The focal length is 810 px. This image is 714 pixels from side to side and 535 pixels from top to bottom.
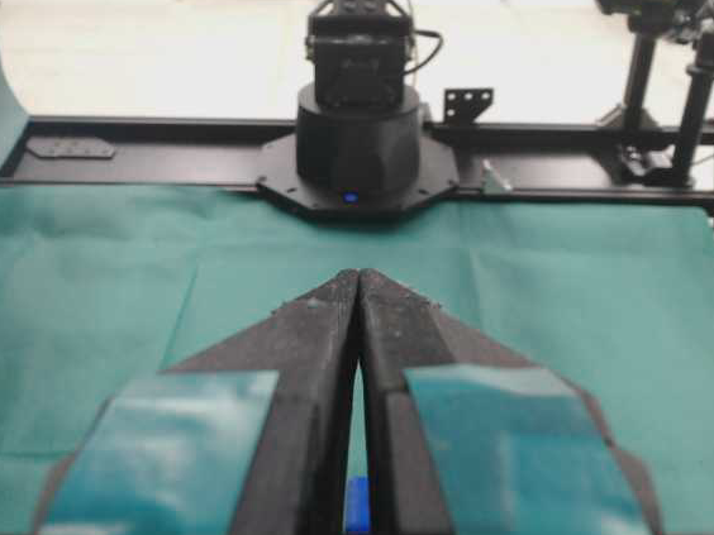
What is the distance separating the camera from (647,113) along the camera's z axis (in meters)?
0.931

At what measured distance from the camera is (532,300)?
5.79 inches

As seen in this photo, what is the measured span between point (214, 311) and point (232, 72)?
2730mm

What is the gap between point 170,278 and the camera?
67.1cm

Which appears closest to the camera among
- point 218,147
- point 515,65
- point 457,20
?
point 218,147

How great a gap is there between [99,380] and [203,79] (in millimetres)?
3160

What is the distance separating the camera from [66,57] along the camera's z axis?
3320 millimetres

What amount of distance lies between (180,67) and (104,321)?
3291 millimetres

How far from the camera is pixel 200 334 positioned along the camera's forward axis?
24.08 inches

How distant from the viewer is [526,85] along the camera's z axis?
10.373 feet

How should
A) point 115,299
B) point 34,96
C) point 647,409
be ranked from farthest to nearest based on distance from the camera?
1. point 34,96
2. point 115,299
3. point 647,409

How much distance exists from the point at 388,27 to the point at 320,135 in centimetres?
11.7

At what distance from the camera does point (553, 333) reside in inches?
5.37

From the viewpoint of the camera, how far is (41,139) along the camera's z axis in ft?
2.986

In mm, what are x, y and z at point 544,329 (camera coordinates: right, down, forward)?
(33, 11, 141)

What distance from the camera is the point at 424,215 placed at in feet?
2.532

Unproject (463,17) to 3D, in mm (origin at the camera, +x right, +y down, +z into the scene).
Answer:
(523, -1226, 3939)

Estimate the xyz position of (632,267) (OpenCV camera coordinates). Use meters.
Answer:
(0.241, 0.000, 0.708)

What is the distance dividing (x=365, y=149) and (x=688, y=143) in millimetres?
353

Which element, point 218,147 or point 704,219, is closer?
point 704,219

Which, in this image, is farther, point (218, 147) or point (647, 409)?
point (218, 147)

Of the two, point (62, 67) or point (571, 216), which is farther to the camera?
point (62, 67)

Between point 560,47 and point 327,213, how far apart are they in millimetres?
3120
